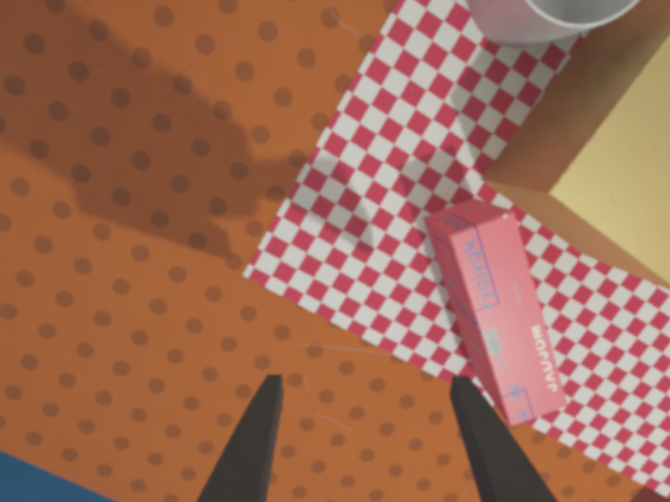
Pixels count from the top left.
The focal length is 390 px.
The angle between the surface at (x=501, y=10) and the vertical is 5 deg.
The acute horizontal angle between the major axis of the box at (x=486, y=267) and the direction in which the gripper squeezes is 69 deg.
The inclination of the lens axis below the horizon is 75 deg.
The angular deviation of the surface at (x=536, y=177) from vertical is 0 deg.
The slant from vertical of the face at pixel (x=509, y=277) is 90 deg.
